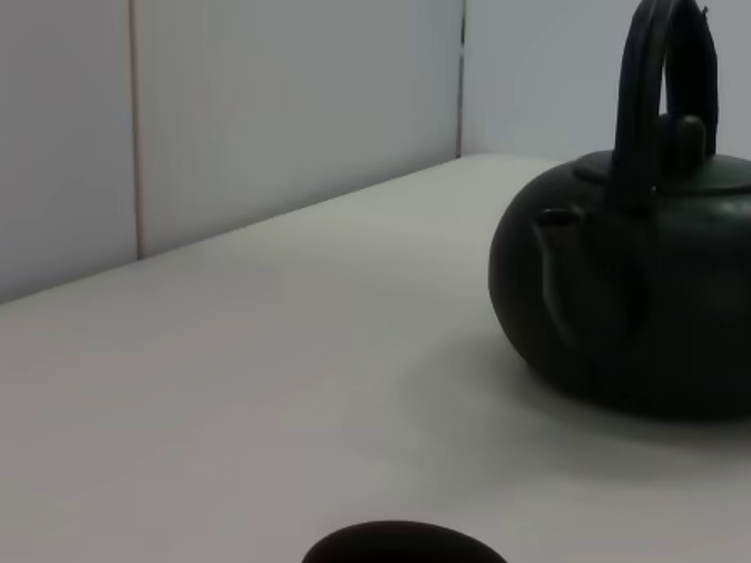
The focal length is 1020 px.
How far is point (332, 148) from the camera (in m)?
0.750
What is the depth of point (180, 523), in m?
0.318
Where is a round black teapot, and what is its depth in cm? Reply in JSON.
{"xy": [636, 263], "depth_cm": 35.2}
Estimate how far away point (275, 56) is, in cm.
68.3
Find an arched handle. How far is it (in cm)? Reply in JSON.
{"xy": [669, 29], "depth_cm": 36.6}
